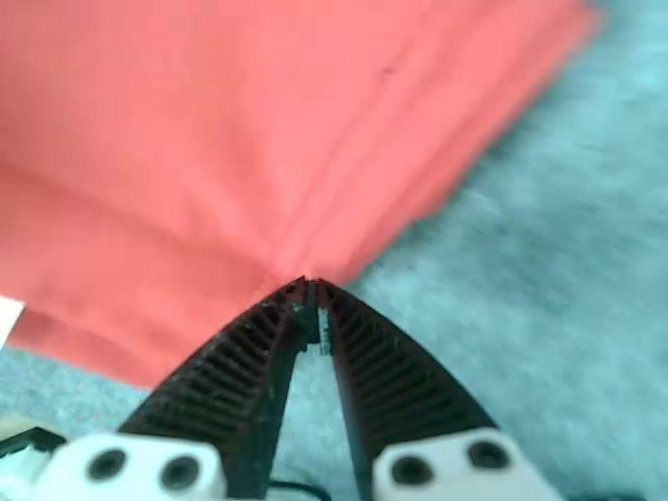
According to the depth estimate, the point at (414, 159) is 122 mm from the camera.
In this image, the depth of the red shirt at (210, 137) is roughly 131 mm.
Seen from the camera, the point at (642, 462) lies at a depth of 175 mm.
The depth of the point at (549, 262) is 133 mm.
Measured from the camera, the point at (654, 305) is 137 mm away.
